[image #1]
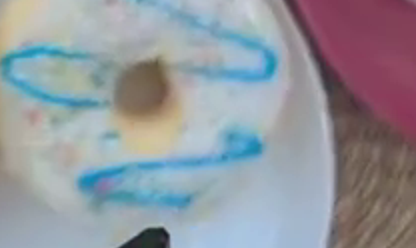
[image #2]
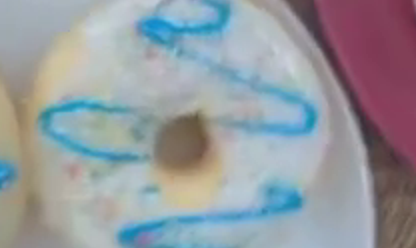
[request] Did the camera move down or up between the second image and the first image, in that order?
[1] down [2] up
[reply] [1] down
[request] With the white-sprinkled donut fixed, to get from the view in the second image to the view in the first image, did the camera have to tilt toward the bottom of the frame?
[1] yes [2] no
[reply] [1] yes
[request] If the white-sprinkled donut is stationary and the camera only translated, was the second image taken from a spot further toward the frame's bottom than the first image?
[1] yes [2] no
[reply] [2] no
